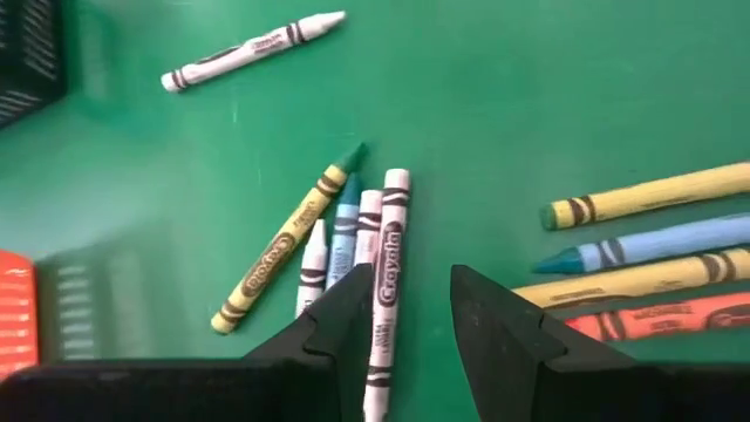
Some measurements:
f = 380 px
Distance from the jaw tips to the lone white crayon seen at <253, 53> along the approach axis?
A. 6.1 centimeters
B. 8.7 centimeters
B
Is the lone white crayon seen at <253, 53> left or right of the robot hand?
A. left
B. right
A
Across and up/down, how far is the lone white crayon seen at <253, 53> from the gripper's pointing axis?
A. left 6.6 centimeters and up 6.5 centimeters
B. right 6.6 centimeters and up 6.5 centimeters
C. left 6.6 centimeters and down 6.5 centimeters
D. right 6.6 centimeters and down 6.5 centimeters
A
